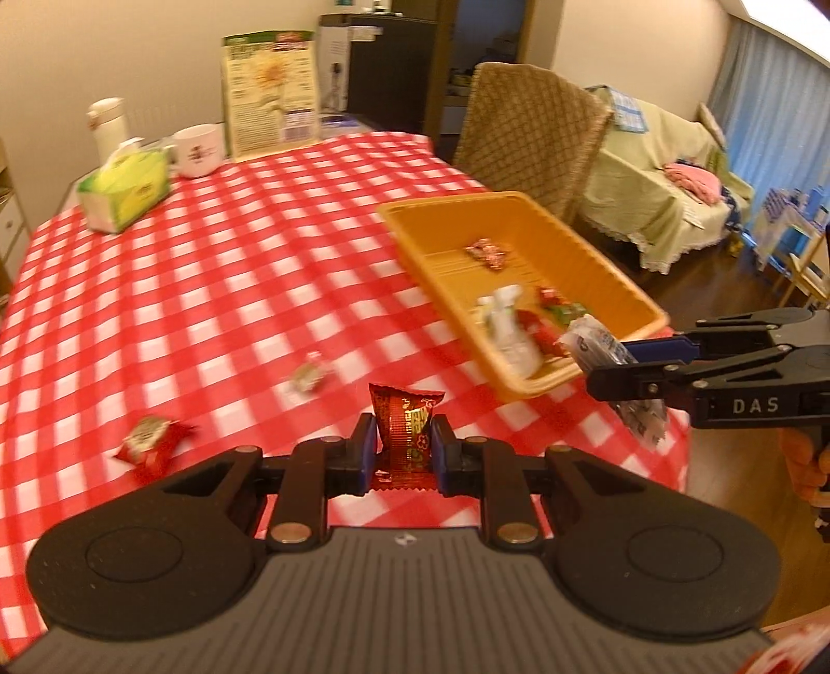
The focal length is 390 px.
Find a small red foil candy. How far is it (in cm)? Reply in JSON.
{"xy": [404, 412], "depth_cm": 14.7}
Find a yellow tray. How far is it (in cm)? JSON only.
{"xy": [433, 230], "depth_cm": 45.6}
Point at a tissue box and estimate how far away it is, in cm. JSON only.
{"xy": [119, 193], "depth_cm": 42.6}
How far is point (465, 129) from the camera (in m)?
1.07
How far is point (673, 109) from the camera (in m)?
2.34
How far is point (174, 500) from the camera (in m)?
0.06
